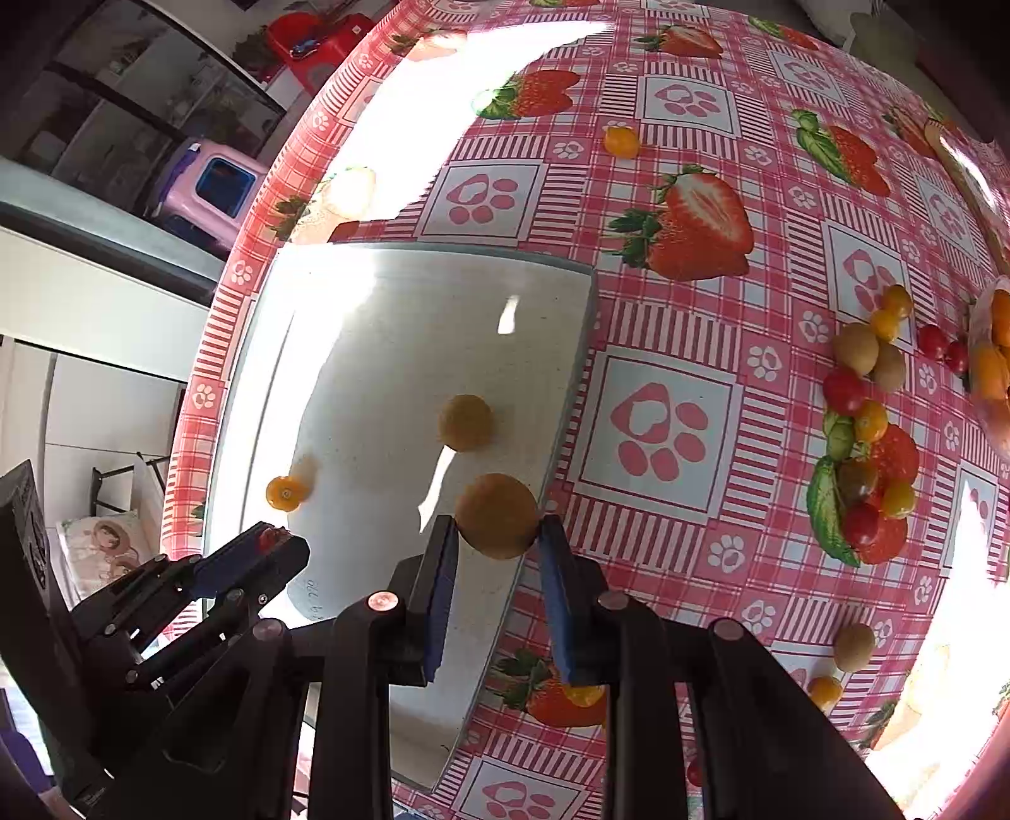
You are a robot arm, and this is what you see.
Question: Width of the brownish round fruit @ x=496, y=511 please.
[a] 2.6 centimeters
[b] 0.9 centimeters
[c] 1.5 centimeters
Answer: [a]

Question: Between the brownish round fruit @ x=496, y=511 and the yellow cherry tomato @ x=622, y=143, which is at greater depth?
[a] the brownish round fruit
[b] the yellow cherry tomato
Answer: [b]

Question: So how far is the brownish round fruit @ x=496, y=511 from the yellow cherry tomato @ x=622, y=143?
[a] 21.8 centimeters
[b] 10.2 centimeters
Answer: [a]

